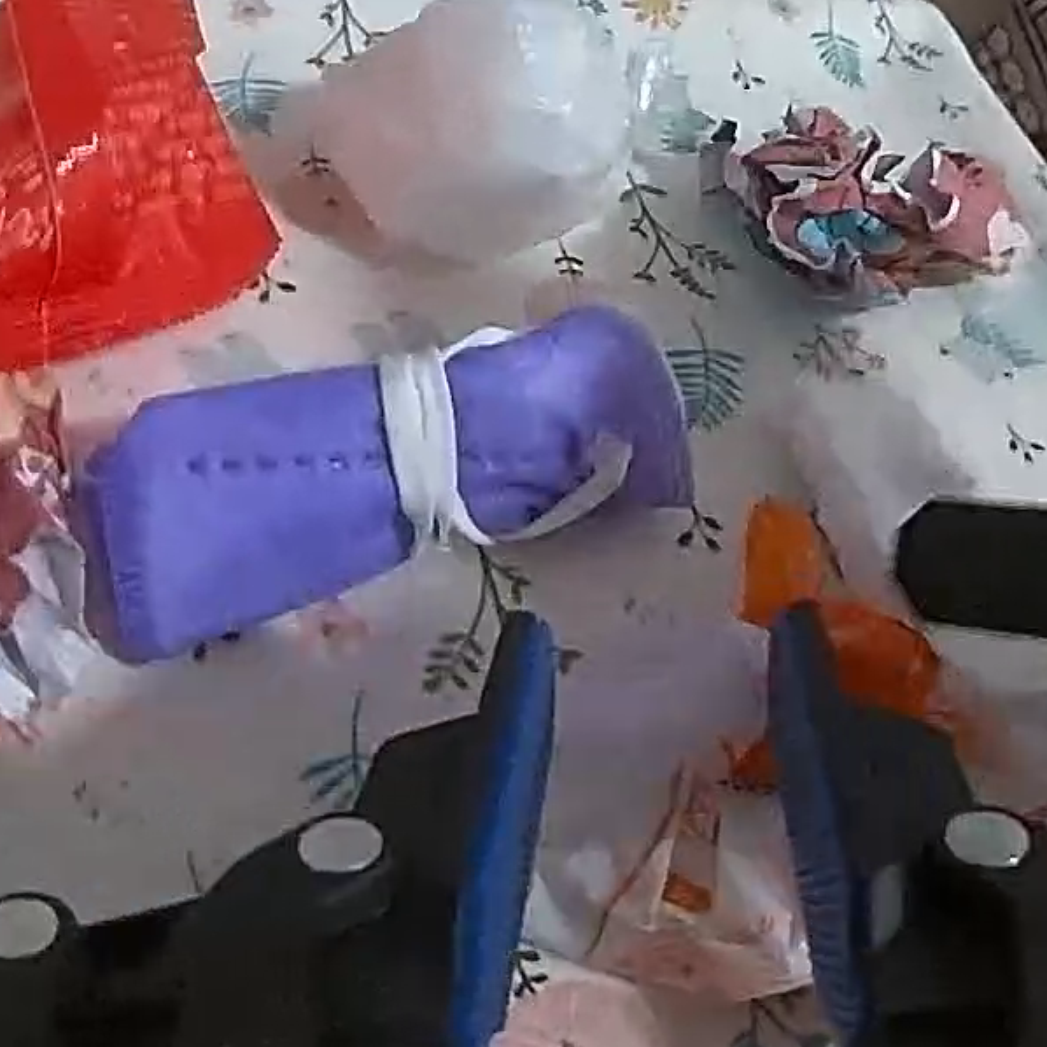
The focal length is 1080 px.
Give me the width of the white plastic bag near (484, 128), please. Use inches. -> Somewhere near 2.4in.
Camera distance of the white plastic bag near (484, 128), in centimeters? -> The camera is 19.8cm from the white plastic bag near (484, 128).
